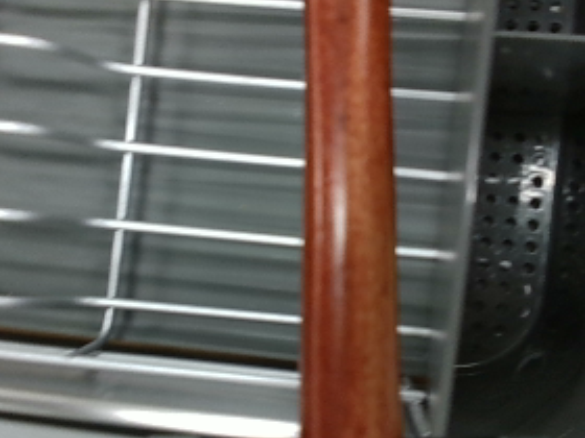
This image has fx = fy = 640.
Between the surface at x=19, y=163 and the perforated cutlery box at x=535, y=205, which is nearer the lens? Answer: the perforated cutlery box at x=535, y=205
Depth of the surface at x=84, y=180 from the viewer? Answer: 276 millimetres
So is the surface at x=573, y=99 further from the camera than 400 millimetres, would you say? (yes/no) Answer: no
